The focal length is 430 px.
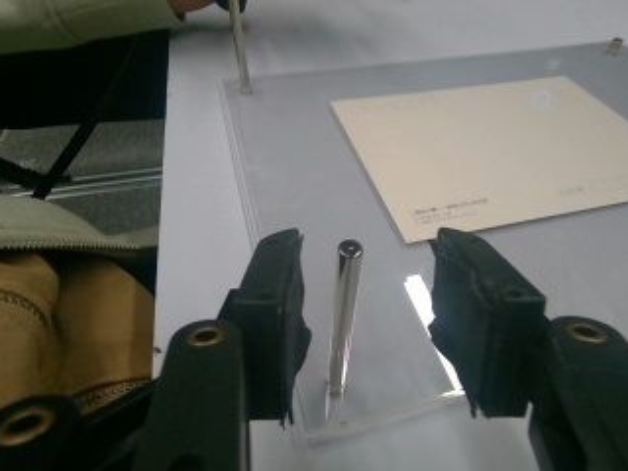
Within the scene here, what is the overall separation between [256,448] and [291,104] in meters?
0.213

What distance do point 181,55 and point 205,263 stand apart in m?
0.218

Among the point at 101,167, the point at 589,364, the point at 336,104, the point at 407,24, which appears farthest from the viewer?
the point at 101,167

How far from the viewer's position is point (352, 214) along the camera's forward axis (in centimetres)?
21.0

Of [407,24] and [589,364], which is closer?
[589,364]

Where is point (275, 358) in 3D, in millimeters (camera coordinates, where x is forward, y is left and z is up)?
(72, 6, -21)

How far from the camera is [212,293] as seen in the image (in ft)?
0.583

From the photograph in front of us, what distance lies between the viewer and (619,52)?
34.7cm

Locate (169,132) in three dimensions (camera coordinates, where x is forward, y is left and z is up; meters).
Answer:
(0.261, 0.087, 0.062)

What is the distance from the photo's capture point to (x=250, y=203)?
0.216m

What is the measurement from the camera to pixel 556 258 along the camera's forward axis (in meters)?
0.190

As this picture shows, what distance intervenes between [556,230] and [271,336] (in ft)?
0.596

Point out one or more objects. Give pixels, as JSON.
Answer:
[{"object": "light green sleeve", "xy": [2, 209]}, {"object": "upright corner pin", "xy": [344, 316]}]

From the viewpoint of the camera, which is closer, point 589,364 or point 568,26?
point 589,364

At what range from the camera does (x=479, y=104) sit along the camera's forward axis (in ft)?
0.934

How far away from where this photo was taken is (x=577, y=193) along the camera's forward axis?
221 millimetres

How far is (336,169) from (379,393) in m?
0.127

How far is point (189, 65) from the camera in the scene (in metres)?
0.322
